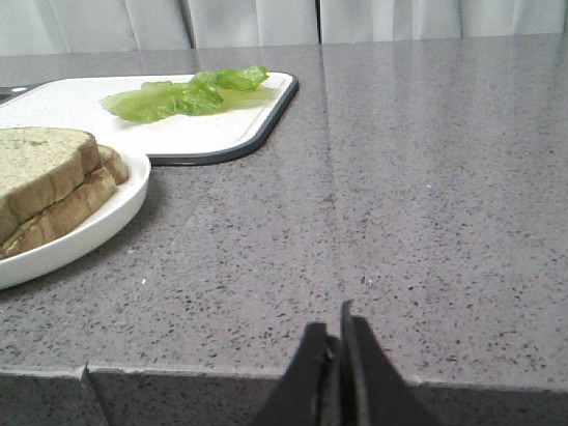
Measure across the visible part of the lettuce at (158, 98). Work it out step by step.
Real span ≈ 13.5 cm
Edge pixels: (103, 106), (257, 86)
Apparent span = sqrt((257 - 103)^2 + (106 - 86)^2) = 155 px
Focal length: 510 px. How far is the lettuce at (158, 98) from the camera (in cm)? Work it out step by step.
Depth = focal length * real span / apparent span = 510 * 13.5 / 155 = 44.4 cm
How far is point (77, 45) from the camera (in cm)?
79.2
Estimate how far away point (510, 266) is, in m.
0.25
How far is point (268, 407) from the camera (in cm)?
7.9
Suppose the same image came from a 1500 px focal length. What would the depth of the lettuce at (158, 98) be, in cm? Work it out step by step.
Depth = focal length * real span / apparent span = 1500 * 13.5 / 155 = 130.6 cm
